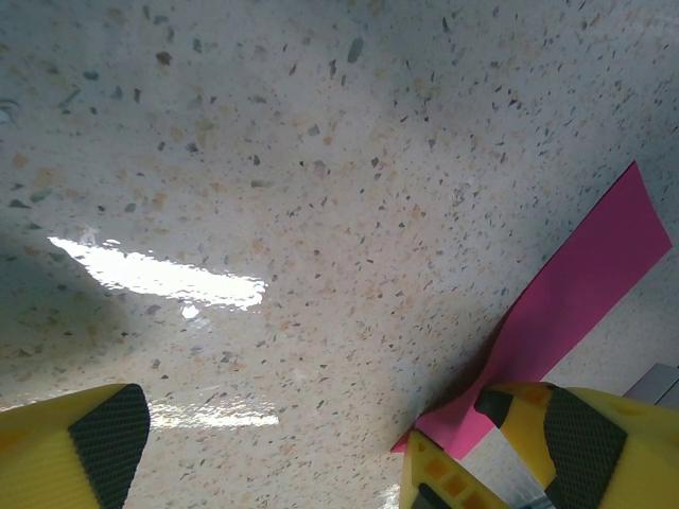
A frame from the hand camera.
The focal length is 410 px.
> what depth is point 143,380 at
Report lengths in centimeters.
Approximately 11.0cm
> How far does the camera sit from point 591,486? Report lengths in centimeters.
Approximately 7.7cm
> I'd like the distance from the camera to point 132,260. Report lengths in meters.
Approximately 0.092m
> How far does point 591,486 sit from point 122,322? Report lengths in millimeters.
Approximately 105mm
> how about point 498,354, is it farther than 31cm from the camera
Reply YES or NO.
NO
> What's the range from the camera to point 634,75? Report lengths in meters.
Approximately 0.155m
